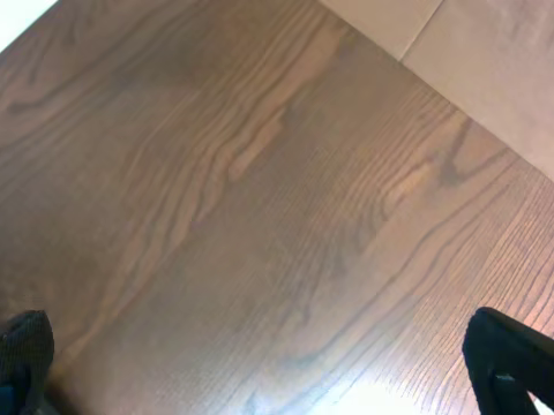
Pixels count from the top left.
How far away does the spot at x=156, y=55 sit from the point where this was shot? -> 0.496 m
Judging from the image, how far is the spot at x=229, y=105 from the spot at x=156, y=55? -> 0.122 m
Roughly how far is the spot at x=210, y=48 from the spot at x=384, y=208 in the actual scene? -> 0.315 m
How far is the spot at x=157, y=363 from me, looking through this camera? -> 0.434 m
